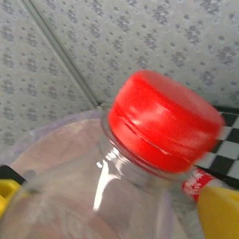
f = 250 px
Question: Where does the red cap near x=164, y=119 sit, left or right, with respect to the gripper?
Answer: right

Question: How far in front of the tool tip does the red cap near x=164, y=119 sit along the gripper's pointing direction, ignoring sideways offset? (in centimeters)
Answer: 1.5

